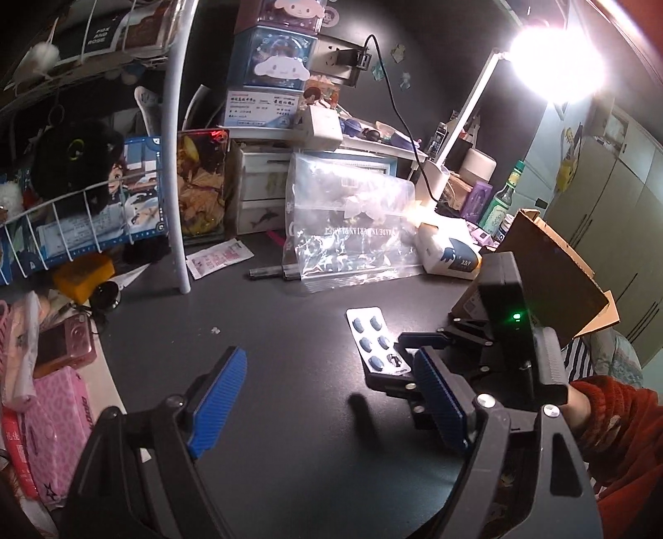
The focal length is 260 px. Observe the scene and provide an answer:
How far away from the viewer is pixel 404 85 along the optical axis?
1.460ft

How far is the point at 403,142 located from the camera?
0.36 m

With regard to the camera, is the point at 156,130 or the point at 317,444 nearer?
the point at 317,444

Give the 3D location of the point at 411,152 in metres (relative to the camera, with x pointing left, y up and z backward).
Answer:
(-0.135, 0.213, -0.372)

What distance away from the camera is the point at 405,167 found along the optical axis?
0.41 m

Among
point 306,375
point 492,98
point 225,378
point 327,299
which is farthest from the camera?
point 492,98

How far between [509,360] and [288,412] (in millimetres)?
178

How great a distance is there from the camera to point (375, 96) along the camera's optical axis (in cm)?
44.5

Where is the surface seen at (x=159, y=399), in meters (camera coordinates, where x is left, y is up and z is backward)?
(0.148, -0.103, -0.166)

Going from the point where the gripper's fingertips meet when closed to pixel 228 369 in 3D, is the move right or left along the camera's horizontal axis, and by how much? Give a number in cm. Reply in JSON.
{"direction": "left", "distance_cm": 4.3}

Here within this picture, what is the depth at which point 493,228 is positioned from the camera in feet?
1.73

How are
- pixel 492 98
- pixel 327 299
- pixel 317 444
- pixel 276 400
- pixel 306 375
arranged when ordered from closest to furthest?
pixel 317 444 < pixel 276 400 < pixel 306 375 < pixel 327 299 < pixel 492 98

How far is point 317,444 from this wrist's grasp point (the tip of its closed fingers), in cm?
11.4

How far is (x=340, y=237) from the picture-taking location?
12.99 inches

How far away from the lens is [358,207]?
33.9 centimetres

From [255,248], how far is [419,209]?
0.35 m

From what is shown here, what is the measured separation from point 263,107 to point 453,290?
1.274 feet

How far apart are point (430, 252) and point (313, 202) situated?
0.21m

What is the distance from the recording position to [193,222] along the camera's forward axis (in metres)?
0.30

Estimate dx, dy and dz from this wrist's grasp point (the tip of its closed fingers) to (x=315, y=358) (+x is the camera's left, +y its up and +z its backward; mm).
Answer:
(15, -42, -113)

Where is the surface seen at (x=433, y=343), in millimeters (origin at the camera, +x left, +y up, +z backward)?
(-109, -66, -248)

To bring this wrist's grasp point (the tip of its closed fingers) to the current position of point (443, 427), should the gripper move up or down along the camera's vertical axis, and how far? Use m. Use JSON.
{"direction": "down", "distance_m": 0.020}

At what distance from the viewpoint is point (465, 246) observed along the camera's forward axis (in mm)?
393

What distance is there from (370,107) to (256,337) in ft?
1.69

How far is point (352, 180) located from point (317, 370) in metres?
0.24

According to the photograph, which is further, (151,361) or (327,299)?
(327,299)

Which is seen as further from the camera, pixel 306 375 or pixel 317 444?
pixel 306 375
